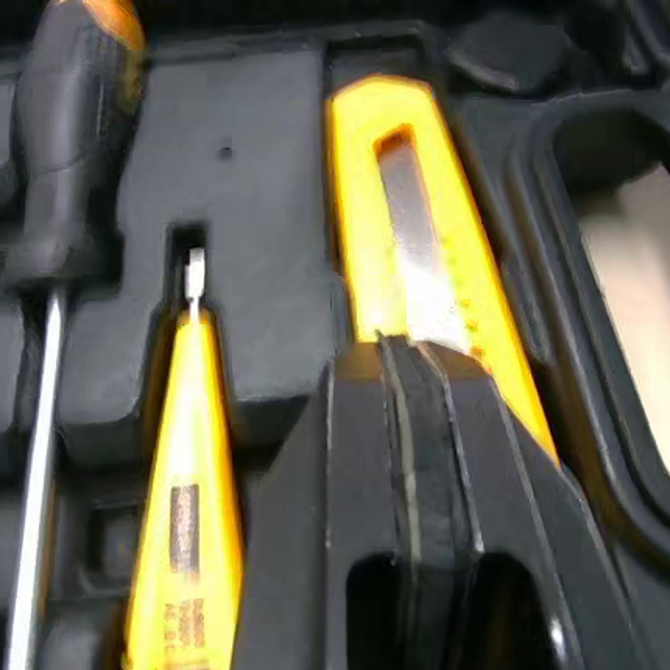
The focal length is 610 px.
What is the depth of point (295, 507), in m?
0.06
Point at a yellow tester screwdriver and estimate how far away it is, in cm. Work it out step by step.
Location: (189, 564)
Edges: (149, 495), (237, 508)
Span in the image = sqrt((237 - 149)**2 + (508 - 495)**2) = 89 px
Actual span ~ 1.4 cm
Depth = focal length * actual span / span in the image = 610 * 1.4 / 89 = 9.6 cm
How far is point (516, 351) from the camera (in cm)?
10.2
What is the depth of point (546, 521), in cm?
6.1
